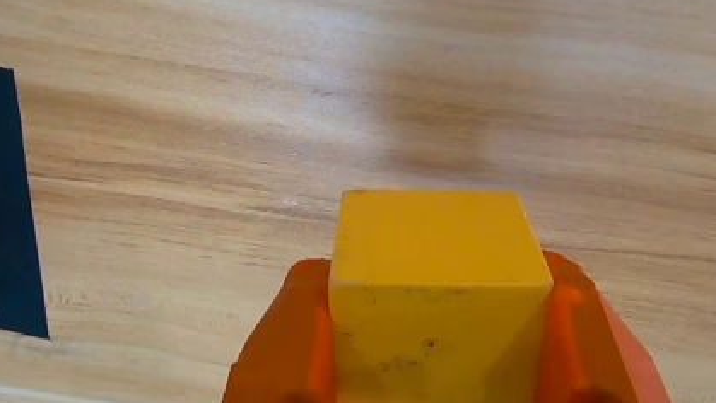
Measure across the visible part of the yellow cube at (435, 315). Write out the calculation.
Real size ≈ 3.9 cm
Opposite edges: (332, 315), (544, 315)
Size in pixels = 544 - 332 = 212 px
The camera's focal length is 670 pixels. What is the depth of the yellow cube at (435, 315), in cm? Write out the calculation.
Depth = focal length × real size / size in pixels = 670 × 3.9 / 212 = 12.3 cm
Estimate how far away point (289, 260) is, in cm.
22.6
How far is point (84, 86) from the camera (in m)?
0.200
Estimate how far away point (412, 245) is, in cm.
13.1
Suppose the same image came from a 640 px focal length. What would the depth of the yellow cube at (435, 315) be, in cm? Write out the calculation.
Depth = focal length × real size / size in pixels = 640 × 3.9 / 212 = 11.8 cm
